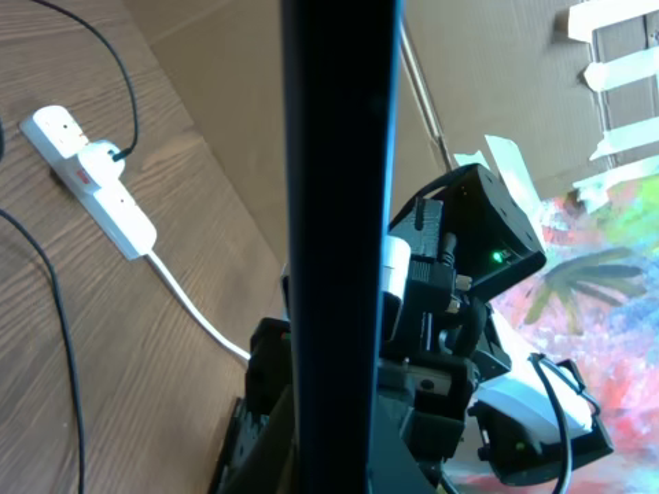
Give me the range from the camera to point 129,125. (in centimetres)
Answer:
Estimated at 69.6 centimetres.
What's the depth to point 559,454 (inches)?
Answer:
16.4 inches from the camera.
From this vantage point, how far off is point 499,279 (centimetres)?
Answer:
I'd estimate 25.6 centimetres.
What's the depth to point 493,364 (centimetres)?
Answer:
Maybe 29.6 centimetres.
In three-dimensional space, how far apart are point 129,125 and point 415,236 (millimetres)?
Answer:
Close to 654 millimetres.
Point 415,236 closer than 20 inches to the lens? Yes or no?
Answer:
yes
